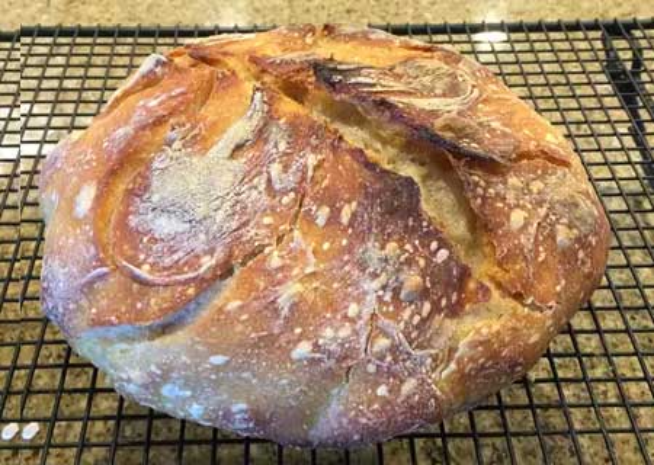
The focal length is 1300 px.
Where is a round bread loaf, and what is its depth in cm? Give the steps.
Location: (316, 236)
Edges: (45, 240), (608, 231)
Apparent size = √((608 - 45)² + (240 - 231)²) = 563 px
True size ≈ 22.5 cm
Depth = focal length · true size / apparent size = 1300 · 22.5 / 563 = 52.0 cm
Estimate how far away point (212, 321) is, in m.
0.500
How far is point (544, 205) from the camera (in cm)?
53.6
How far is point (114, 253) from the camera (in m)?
0.516
